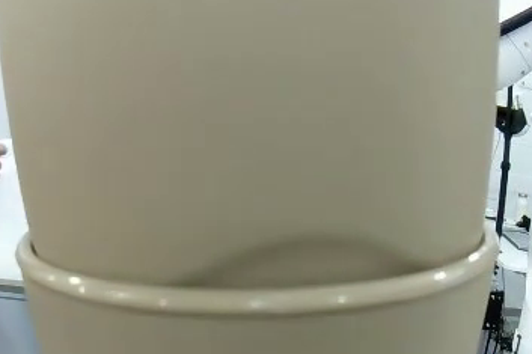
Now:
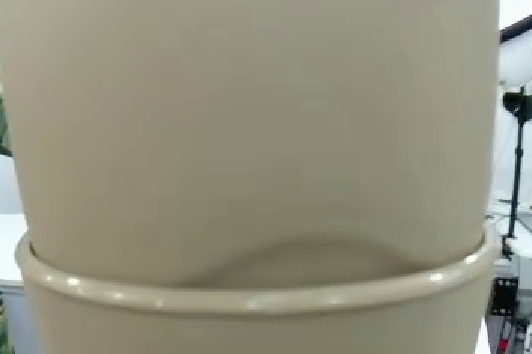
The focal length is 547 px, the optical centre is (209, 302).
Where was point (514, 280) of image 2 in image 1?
[499, 294]
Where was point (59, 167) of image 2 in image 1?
on the gripper
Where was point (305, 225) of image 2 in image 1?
moved
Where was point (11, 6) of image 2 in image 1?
on the gripper
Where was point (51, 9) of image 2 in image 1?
on the gripper
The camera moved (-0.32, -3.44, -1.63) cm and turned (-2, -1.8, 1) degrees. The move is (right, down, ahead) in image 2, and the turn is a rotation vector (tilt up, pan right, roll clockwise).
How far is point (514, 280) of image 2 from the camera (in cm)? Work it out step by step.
Match in image 1: (499, 294)
Lens distortion: too large to triangulate
Depth by eye ≈ 206.2 cm
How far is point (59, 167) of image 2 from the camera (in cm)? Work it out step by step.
Match in image 1: it moves with the camera, so can't triangulate
Depth by eye ≈ 6.2 cm
